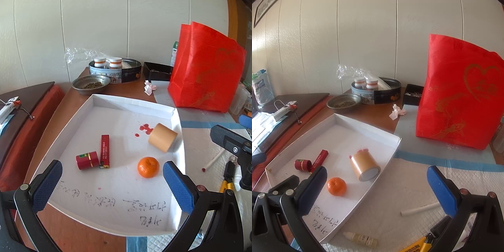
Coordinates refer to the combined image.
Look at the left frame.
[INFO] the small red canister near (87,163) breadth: 0.028 m.
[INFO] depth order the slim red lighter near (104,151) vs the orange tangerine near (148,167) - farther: The slim red lighter.
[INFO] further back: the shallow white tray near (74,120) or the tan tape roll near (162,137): The shallow white tray.
